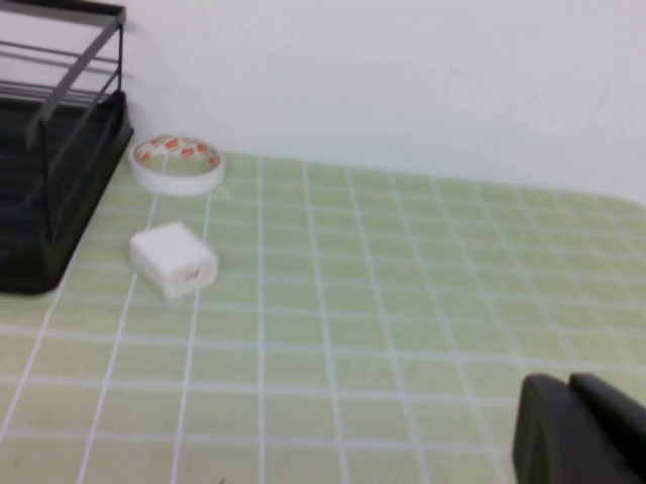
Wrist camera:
<question>Pixel column 611, row 45 — depth in inches? Roughly is fine.</question>
<answer>around 25 in</answer>
<question>Pixel column 320, row 269 — depth in inches? Roughly is fine.</question>
<answer>around 21 in</answer>
<question>Pixel column 155, row 89 — depth in inches? Roughly is fine.</question>
<answer>around 25 in</answer>
<question>Pixel column 615, row 190 — depth in inches? Roughly is fine.</question>
<answer>around 29 in</answer>
